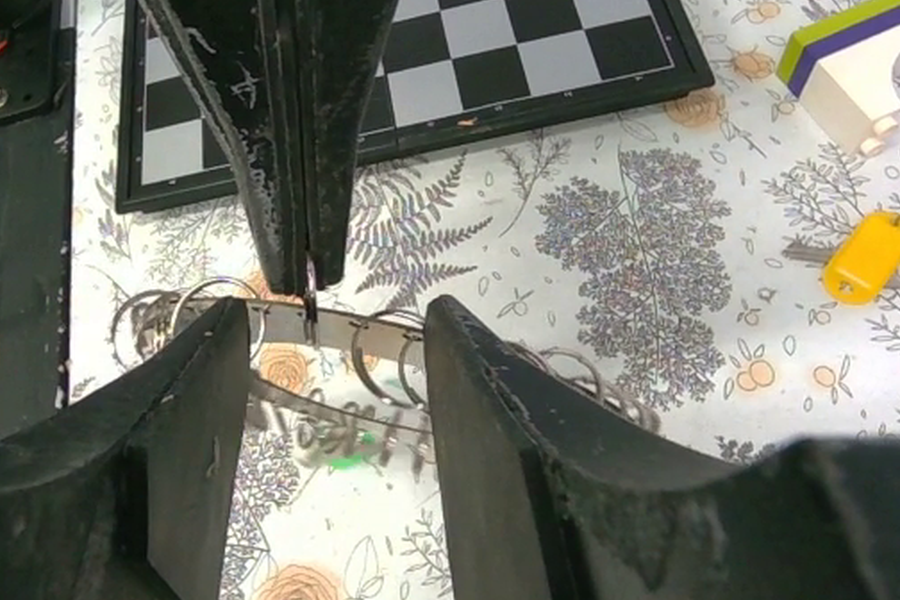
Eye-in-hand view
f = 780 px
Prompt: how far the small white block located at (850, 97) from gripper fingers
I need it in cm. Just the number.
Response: 31.0

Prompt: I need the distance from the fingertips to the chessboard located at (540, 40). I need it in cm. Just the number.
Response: 30.5

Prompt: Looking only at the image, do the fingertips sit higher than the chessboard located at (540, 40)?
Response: no

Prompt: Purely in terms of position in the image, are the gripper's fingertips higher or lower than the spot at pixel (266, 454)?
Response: higher

